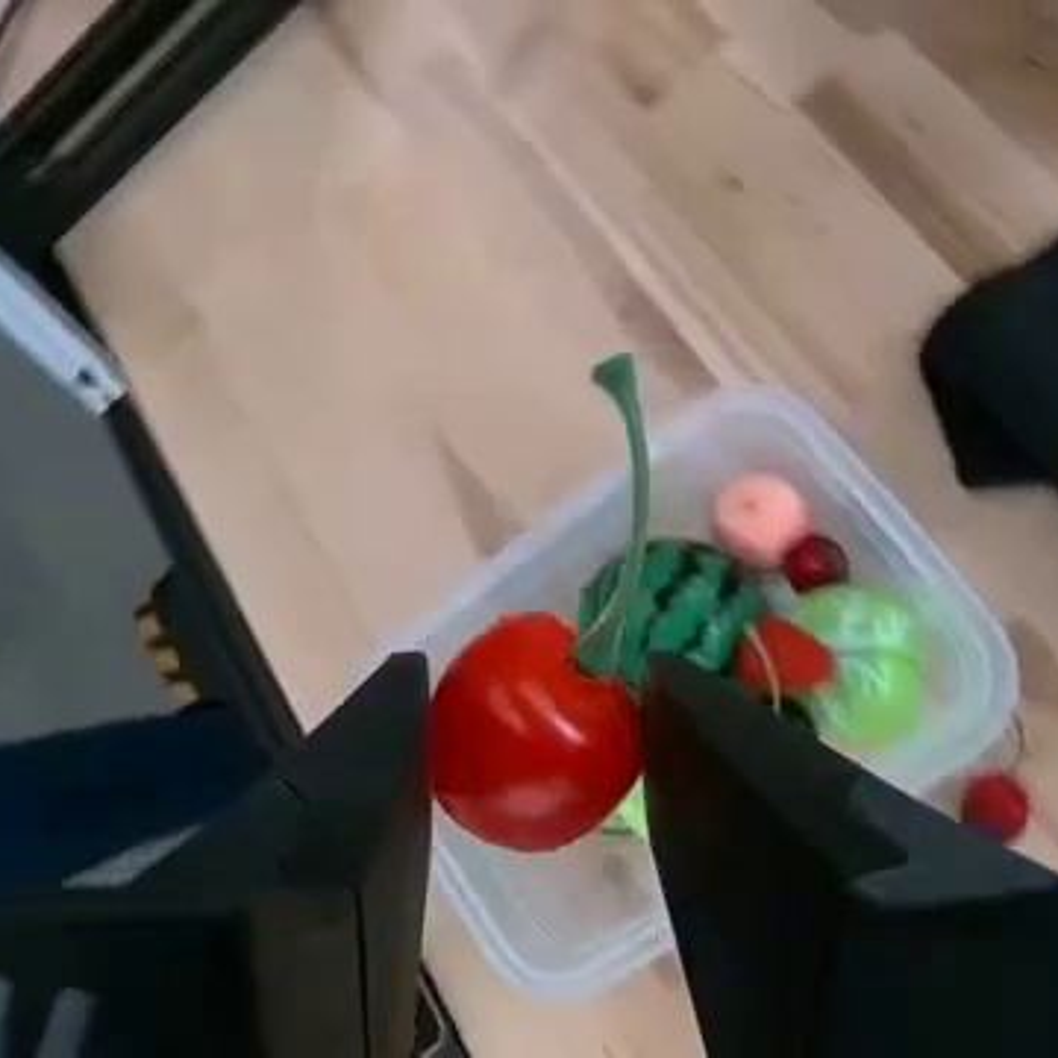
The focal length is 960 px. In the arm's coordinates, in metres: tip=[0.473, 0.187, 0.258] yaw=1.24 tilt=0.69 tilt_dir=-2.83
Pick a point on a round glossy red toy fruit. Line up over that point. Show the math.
Round glossy red toy fruit: pixel (533, 721)
Going straight down, the gripper lands at: (548, 692)
Gap right in the picture ≈ 0.003 m
Gap up in the picture ≈ -0.003 m
Picture right, in the arm's axes = (cos(yaw), sin(yaw)) = (cos(1.24), sin(1.24)) = (0.325, 0.946)
Picture up, in the arm's axes = (-sin(yaw), cos(yaw)) = (-0.946, 0.325)
Move = gap right × picture right + gap up × picture up = 0.003 × (0.325, 0.946) + (-0.003) × (-0.946, 0.325) = (0.004, 0.002) m
Target = tip + move = (0.473, 0.187) + (0.004, 0.002) = (0.477, 0.189) m
Distance to move = √(0.004² + 0.002²) = 0.004 m
Lined up already (within 0.02 m)? 0.004 < 0.02, so yes
